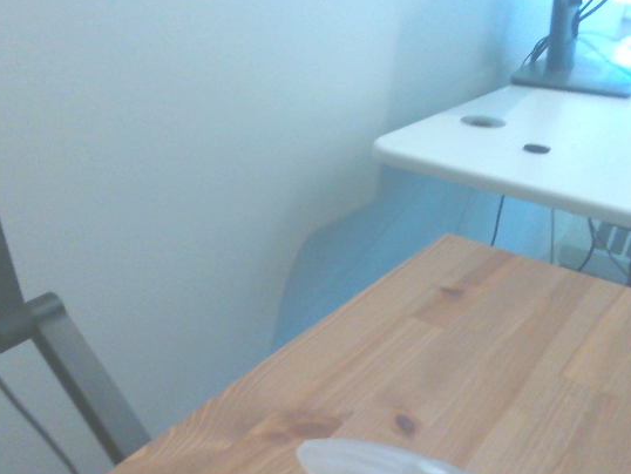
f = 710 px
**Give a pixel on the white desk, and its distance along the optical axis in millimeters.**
(542, 163), 964 mm

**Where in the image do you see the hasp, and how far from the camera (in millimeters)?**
hasp not visible

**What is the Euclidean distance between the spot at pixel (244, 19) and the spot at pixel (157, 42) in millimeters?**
138

